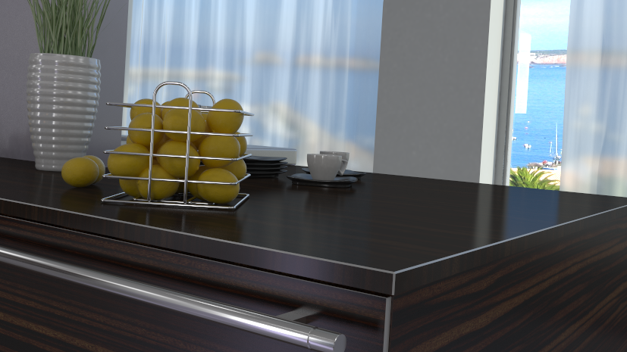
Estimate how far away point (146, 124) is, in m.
0.960
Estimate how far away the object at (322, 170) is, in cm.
149.8
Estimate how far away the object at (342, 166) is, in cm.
177.0
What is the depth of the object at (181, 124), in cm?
97.4
